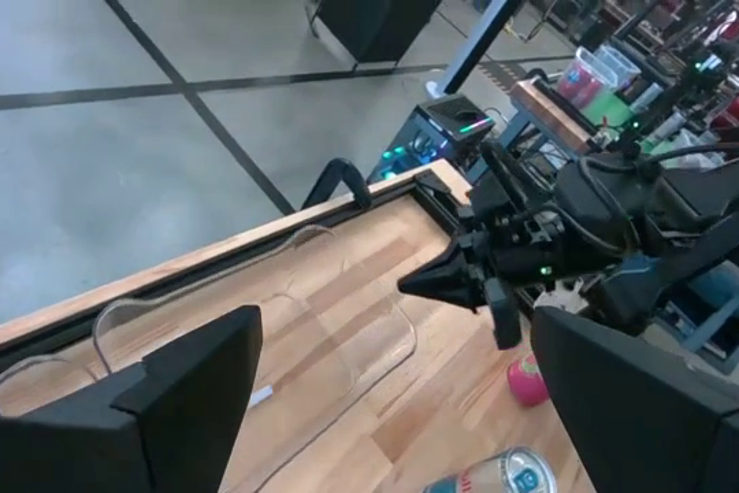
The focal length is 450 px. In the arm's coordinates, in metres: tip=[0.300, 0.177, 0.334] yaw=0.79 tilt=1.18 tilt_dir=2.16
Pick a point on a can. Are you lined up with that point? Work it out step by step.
Can: at (516, 471)
Spot straight below the gripper: below the image
Error right in the image ≈ 0.234 m
Error up in the image ≈ 0.066 m
Image right, in the arm's axes = (cos(yaw), sin(yaw)) = (cos(0.79), sin(0.79)) = (0.704, 0.710)
Image up, in the arm's axes = (-sin(yaw), cos(yaw)) = (-0.710, 0.704)
Move = error right × image right + error up × image up = 0.234 × (0.704, 0.710) + 0.066 × (-0.710, 0.704) = (0.118, 0.213) m
New position = tip + move = (0.300, 0.177) + (0.118, 0.213) = (0.418, 0.390) m
Distance to move = √(0.118² + 0.213²) = 0.244 m
Lined up (within 0.02 m)? 0.244 ≥ 0.02, so no
